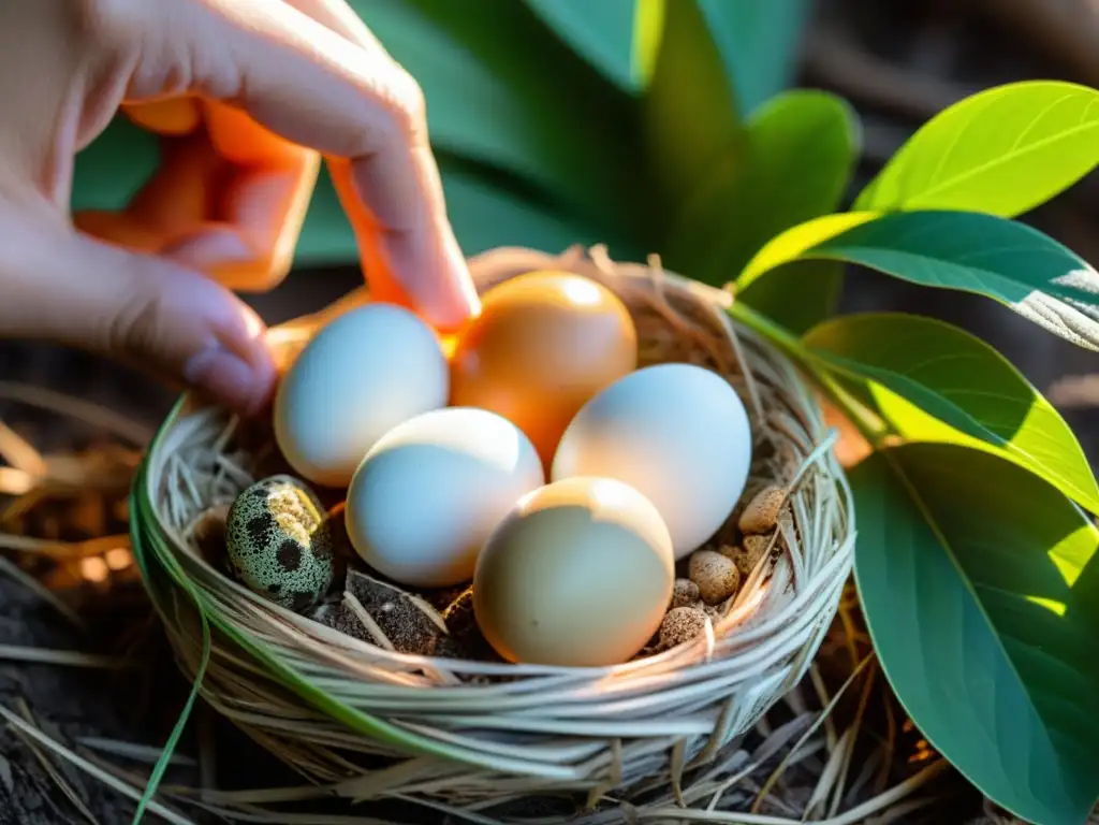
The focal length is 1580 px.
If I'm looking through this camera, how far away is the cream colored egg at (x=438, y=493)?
It's about 378mm away.
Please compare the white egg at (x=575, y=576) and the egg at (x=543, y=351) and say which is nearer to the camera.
The white egg, I think.
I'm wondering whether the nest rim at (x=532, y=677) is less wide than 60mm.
no
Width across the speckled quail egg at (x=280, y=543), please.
My estimate is 25mm.
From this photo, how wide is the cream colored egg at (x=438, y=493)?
Around 49mm across.
